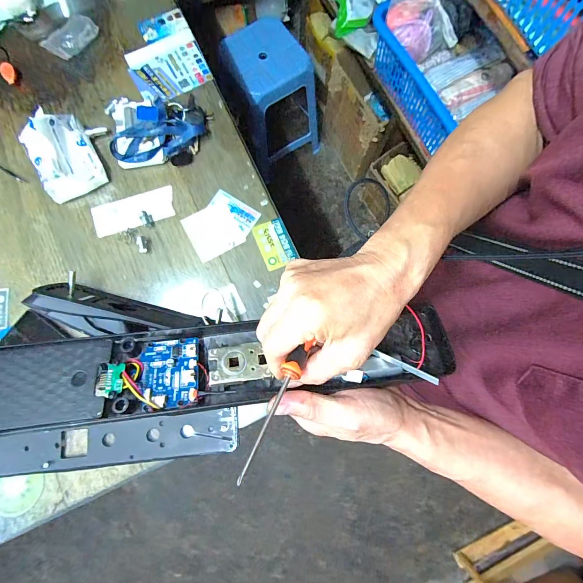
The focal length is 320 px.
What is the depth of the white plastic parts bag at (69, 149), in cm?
53.9
